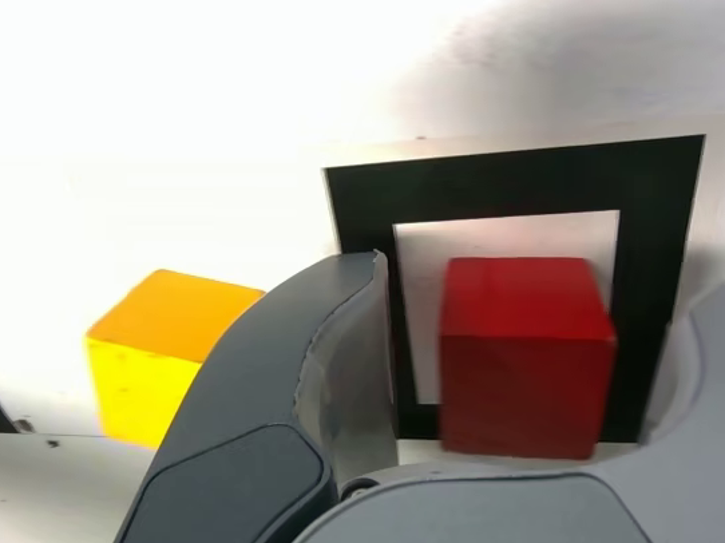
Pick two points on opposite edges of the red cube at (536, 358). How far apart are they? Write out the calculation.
Actual size ≈ 4.0 cm
Opposite edges: (439, 357), (614, 359)
Size in pixels = √((614 - 439)² + (359 - 357)²) = 175 px
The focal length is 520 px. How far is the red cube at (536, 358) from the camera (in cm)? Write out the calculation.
Depth = focal length × actual size / size in pixels = 520 × 4.0 / 175 = 11.9 cm
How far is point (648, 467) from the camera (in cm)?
6.1
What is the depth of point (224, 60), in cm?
13.5
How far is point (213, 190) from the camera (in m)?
0.16
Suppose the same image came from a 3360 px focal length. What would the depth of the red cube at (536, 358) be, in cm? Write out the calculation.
Depth = focal length × actual size / size in pixels = 3360 × 4.0 / 175 = 76.8 cm
